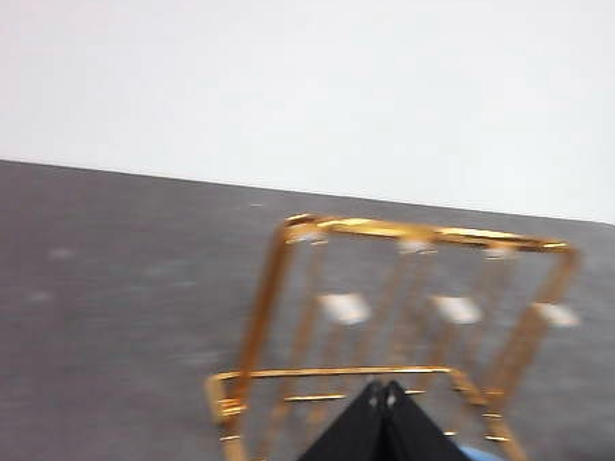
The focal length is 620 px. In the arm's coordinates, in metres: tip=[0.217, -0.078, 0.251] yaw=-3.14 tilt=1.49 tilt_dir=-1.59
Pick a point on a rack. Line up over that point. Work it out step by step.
Rack: at (427, 235)
Going straight down, the gripper lands: below the image
Gap right in the image ~ 0.043 m
Gap up in the image ~ 0.251 m
Image right, in the arm's axes = (cos(yaw), sin(yaw)) = (cos(-3.14), sin(-3.14)) = (-1.000, -0.002)
Image up, in the arm's axes = (-sin(yaw), cos(yaw)) = (0.002, -1.000)
Move = gap right * image right + gap up * image up = 0.043 * (-1.000, -0.002) + 0.251 * (0.002, -1.000) = (-0.042, -0.251) m
Goal = tip + move = (0.217, -0.078) + (-0.042, -0.251) = (0.175, -0.329) m
Distance to move = sqrt((-0.042)**2 + (-0.251)**2) = 0.254 m
Lined up before moving (within 0.02 m)? 0.254 >= 0.02, so no
